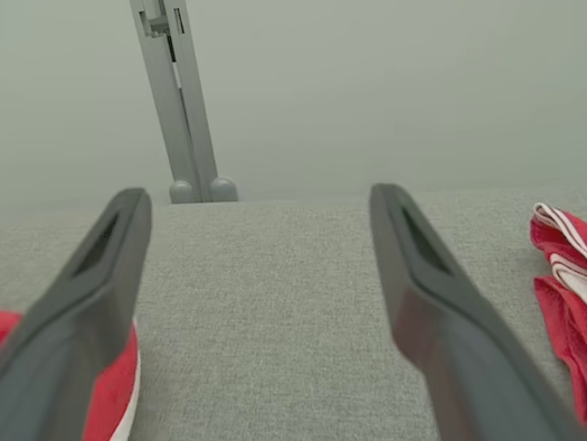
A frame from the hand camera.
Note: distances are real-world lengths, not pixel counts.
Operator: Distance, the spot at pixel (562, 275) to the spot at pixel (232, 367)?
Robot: 191 millimeters
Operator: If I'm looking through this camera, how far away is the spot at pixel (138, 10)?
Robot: 738 millimeters
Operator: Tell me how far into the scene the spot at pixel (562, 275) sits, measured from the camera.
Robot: 326 millimeters
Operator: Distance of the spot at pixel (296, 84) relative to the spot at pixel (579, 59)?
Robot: 363 millimeters
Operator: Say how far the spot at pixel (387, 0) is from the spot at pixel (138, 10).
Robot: 342 millimeters
